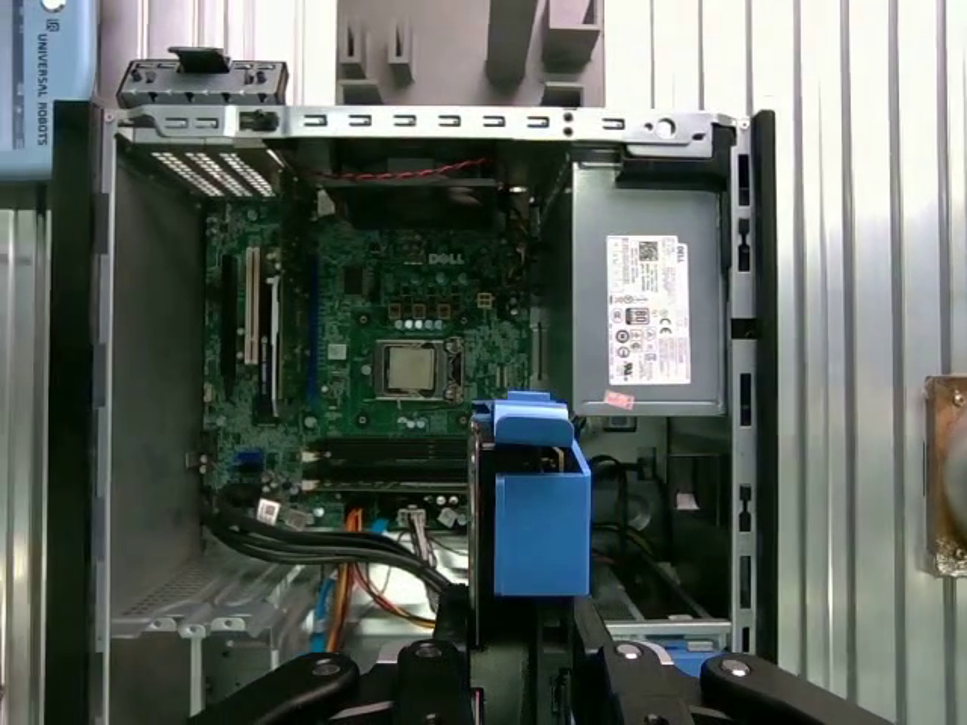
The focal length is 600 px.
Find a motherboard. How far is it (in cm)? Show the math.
Pixel: (354, 340)
Edges: (205, 362), (529, 367)
Apparent size = √((529 − 205)² + (367 − 362)²) = 324 px
Real size ≈ 24.0 cm
Distance = focal length × real size / apparent size = 600 × 24.0 / 324 = 44.4 cm
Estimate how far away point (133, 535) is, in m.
0.350
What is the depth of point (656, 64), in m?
0.473
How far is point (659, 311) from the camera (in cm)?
31.0
